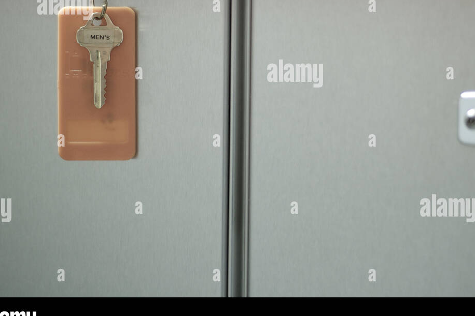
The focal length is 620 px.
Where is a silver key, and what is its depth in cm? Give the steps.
Pixel: (99, 52)
Edges: (97, 13), (99, 108)
Size in pixels = √((99 − 97)² + (108 − 13)²) = 95 px
Actual size ≈ 5.9 cm
Distance from the camera = focal length × actual size ÷ size in pixels = 620 × 5.9 ÷ 95 = 38.5 cm
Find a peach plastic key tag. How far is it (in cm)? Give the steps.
Pixel: (82, 88)
Edges: (97, 8), (97, 159)
Size in pixels = 159 − 8 = 151 px
Actual size ≈ 9.4 cm
Distance from the camera = focal length × actual size ÷ size in pixels = 620 × 9.4 ÷ 151 = 38.6 cm
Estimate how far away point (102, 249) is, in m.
0.389
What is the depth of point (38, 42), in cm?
39.4
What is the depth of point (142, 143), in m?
0.387
